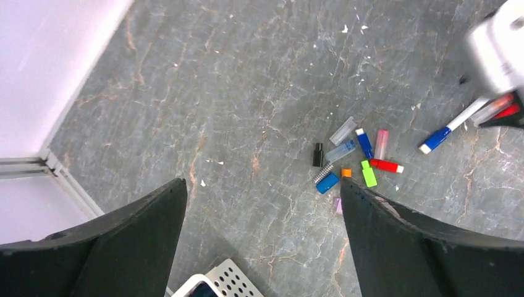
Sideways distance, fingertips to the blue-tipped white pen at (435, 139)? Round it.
Right by 21 cm.

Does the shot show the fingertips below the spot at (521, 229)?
No.

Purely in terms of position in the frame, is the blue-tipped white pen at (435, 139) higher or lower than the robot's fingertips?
Higher.

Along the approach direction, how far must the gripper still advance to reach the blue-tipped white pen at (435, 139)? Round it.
Roughly 13 cm.

